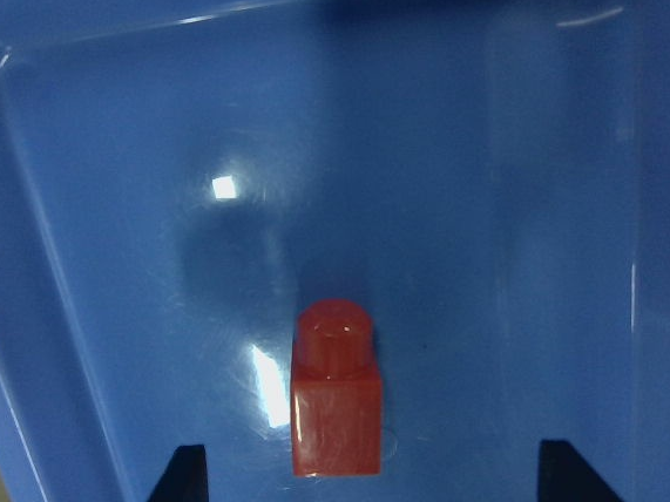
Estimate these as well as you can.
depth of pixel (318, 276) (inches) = 7.6
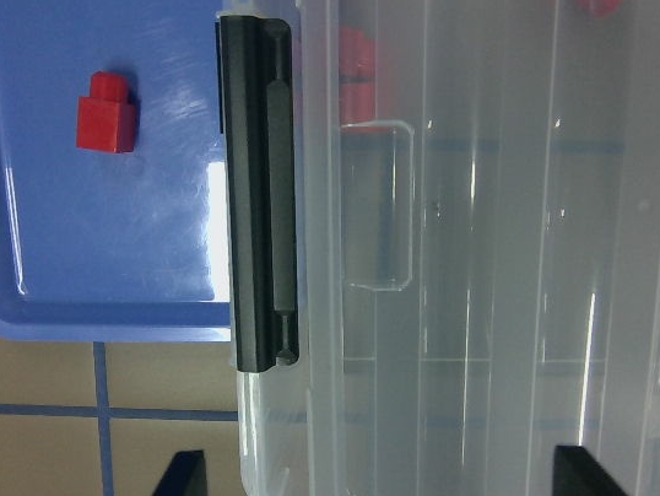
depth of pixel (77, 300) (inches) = 18.9
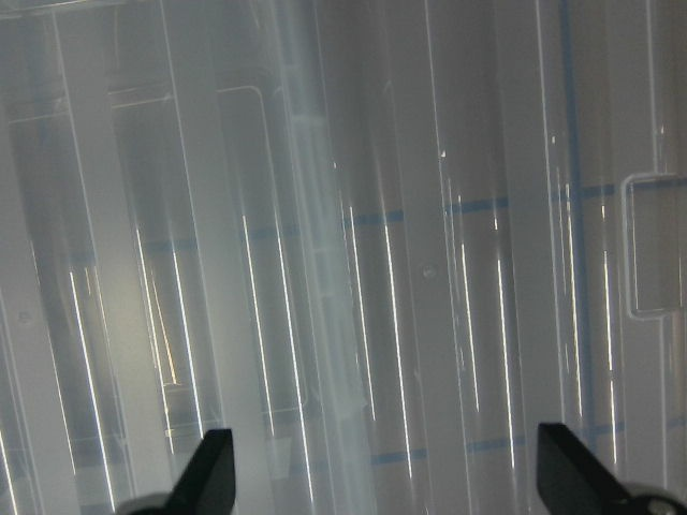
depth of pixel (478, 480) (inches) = 20.0
